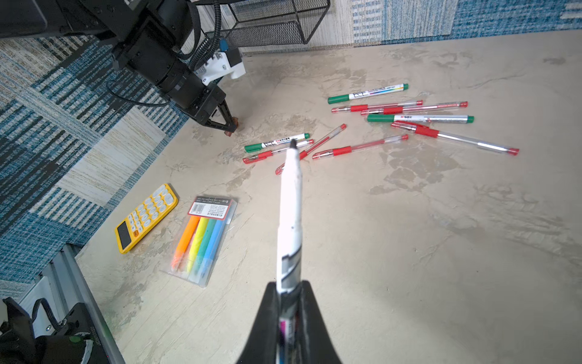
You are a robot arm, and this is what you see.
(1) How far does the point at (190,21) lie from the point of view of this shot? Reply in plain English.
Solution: Approximately 12.4 in.
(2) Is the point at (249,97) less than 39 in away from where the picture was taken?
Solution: yes
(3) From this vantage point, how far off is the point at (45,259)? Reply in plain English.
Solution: 19.8 in or so.
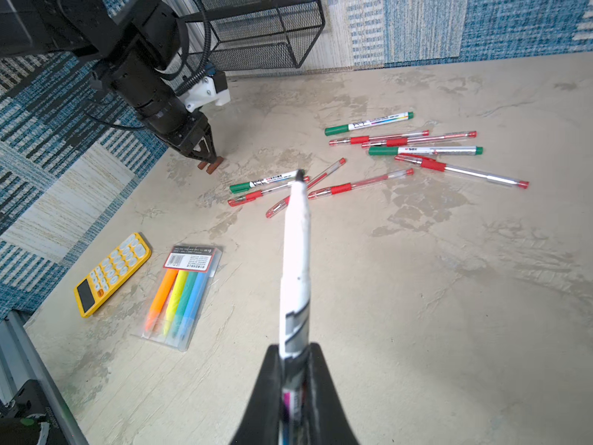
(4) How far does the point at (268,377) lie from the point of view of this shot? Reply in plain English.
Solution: Approximately 3.0 in.
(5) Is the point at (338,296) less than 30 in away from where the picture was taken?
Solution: yes
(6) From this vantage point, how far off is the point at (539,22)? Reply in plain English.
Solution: 14.6 in or so.
